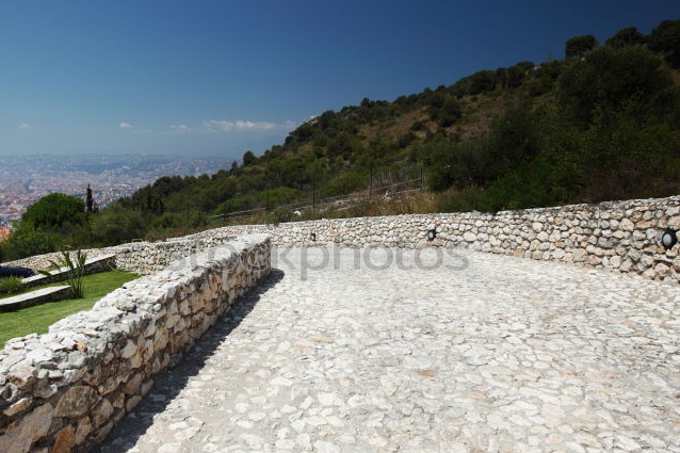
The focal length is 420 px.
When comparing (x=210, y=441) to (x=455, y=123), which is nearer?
(x=210, y=441)

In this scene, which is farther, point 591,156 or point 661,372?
point 591,156

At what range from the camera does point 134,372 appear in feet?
13.2

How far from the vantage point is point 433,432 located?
3.71 m

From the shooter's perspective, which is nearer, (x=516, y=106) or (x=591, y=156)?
(x=591, y=156)

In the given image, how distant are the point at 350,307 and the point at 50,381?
501cm

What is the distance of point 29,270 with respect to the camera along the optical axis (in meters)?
17.4

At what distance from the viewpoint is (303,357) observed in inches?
205

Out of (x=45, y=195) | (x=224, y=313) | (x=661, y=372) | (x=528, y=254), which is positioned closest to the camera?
(x=661, y=372)

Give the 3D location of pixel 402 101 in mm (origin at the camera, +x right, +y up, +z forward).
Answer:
(7599, 16137, 58926)

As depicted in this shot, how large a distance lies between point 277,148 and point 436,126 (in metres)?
22.9

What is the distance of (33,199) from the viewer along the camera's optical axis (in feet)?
146

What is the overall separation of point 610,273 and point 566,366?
5.48 m

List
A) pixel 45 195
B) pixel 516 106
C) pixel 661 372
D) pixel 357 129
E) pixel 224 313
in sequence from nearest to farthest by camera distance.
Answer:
pixel 661 372 → pixel 224 313 → pixel 516 106 → pixel 45 195 → pixel 357 129

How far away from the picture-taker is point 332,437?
3.58 m

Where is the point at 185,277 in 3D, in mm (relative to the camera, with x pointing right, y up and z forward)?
(-2112, -702, 5479)

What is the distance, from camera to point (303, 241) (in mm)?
17543

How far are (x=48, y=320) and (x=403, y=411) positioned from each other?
6901 millimetres

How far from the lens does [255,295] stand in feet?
27.1

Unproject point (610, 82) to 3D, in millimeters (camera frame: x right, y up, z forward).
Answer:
(9909, 5276, 17841)

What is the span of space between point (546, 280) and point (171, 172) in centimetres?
6059

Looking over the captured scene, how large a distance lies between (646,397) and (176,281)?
5.20 m

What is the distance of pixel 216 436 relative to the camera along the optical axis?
3.55m
